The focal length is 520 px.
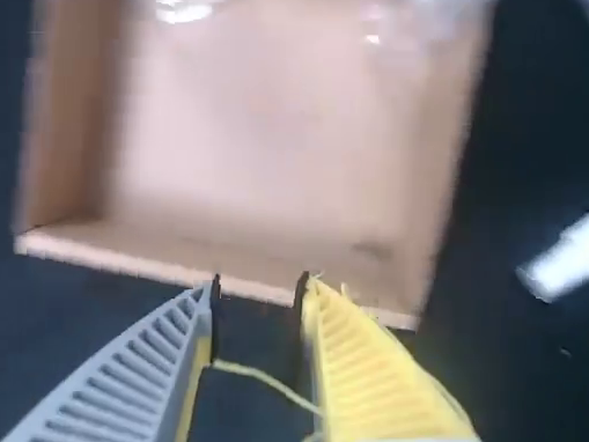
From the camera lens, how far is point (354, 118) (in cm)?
24.3

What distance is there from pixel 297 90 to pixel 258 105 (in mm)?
19

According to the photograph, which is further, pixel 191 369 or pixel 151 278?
pixel 151 278

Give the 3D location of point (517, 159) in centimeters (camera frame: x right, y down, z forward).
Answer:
(10.2, -2.8, 24.5)

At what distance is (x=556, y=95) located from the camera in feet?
0.791

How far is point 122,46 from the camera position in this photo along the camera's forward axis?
24.0 centimetres

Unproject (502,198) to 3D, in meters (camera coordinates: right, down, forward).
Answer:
(0.096, -0.010, 0.248)

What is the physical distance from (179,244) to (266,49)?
0.098 m

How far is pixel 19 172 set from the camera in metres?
0.252

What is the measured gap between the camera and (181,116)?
0.244 metres

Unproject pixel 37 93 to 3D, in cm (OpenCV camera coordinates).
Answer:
(-9.5, -4.7, 19.1)

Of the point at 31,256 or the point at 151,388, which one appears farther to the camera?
the point at 31,256

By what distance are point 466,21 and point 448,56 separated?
0.015 metres

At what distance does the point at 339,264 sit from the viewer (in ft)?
0.828

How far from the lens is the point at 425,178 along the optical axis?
8.97 inches

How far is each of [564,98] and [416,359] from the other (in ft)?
0.451

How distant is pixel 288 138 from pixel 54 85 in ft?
0.333

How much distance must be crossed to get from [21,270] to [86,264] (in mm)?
34

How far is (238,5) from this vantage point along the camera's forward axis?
237 mm

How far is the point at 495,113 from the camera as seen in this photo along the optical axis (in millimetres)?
243

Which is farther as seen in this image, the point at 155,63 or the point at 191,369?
the point at 155,63
